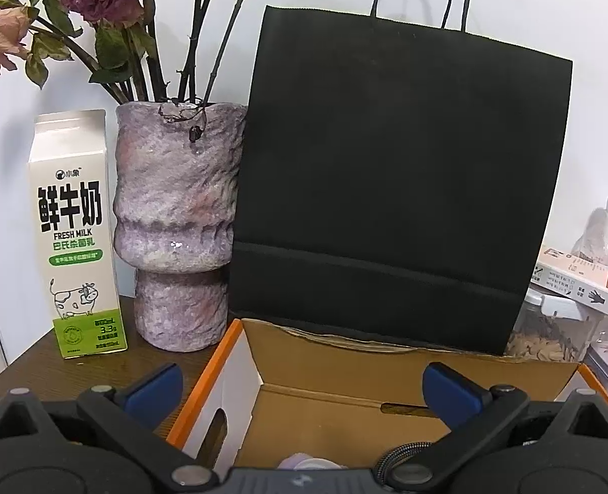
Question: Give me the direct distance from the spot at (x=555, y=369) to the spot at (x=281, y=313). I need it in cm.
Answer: 26.0cm

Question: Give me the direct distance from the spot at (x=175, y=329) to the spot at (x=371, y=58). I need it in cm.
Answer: 29.4cm

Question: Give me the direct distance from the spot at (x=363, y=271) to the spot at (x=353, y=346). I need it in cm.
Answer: 6.1cm

